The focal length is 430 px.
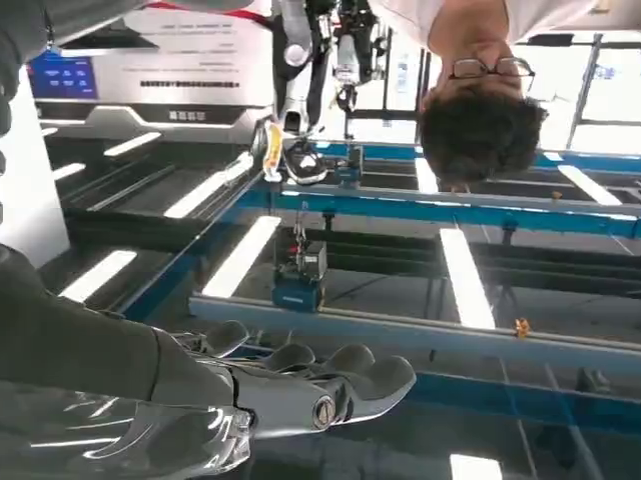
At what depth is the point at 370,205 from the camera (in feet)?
14.318

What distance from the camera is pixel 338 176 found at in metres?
4.519

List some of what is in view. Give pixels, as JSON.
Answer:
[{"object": "blue screen", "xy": [62, 75]}]

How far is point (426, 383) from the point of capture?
2212 millimetres

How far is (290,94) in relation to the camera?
183.8cm

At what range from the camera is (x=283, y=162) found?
221.8cm

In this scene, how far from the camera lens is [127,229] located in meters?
3.781
